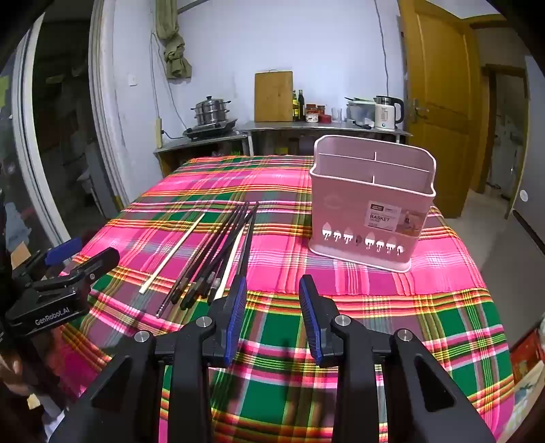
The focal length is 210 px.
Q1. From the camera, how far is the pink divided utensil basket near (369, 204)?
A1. In camera coordinates, the pink divided utensil basket near (369, 204) has a depth of 20.6 centimeters.

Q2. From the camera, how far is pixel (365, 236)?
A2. In camera coordinates, pixel (365, 236) has a depth of 23.1 centimeters.

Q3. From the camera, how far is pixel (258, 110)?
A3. In camera coordinates, pixel (258, 110) has a depth of 151.1 centimeters.

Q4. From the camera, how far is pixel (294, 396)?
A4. In camera coordinates, pixel (294, 396) has a depth of 12.9 centimeters.

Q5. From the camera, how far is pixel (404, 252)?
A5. In camera coordinates, pixel (404, 252) has a depth of 21.6 centimeters.

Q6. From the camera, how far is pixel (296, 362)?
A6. In camera coordinates, pixel (296, 362) has a depth of 15.7 centimeters.

